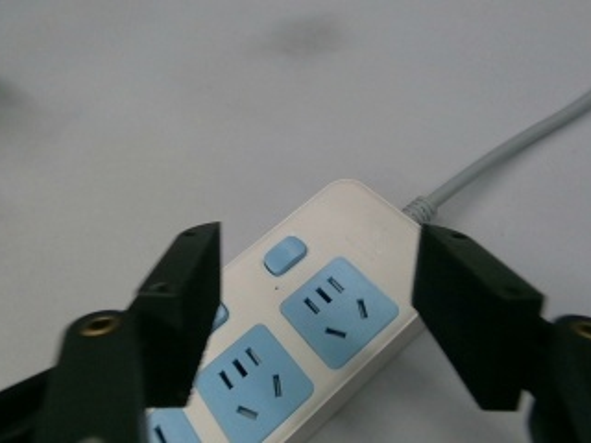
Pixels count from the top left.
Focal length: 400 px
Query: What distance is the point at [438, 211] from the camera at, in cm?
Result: About 20.1 cm
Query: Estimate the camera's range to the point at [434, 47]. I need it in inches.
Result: About 10.5 in
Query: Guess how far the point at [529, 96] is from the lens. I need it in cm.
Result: About 22.9 cm
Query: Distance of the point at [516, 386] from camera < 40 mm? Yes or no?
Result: No
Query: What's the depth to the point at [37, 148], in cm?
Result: About 29.4 cm
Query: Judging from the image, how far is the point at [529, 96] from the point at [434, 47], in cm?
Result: About 7.1 cm
